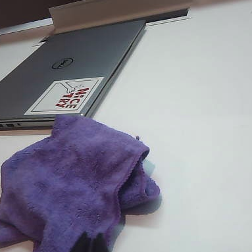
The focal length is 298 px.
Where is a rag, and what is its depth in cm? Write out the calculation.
Location: (71, 183)
Edge pixels: (10, 245), (135, 138)
Apparent size = sqrt((135 - 10)^2 + (245 - 138)^2) = 165 px
Actual size: about 14.8 cm
Distance from the camera = focal length * actual size / apparent size = 298 * 14.8 / 165 = 26.7 cm
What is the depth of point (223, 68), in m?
0.411
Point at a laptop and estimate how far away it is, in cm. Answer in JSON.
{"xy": [58, 78], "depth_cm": 48.9}
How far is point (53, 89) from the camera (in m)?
0.459
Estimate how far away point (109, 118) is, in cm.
38.9
